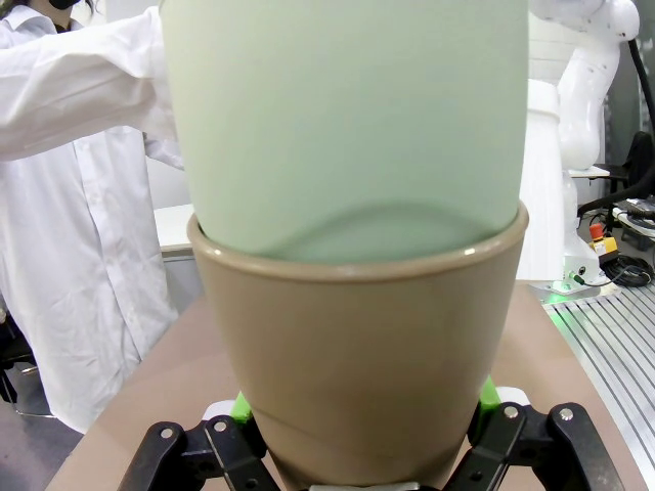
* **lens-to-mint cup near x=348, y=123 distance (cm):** 5
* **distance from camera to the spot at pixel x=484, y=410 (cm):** 10
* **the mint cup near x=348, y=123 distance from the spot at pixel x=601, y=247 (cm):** 104
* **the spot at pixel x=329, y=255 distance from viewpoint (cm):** 6
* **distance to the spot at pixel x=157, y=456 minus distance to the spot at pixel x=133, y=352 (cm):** -49
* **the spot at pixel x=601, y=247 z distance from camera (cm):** 80
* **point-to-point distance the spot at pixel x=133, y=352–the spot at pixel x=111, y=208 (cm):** 25
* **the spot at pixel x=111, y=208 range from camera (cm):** 51
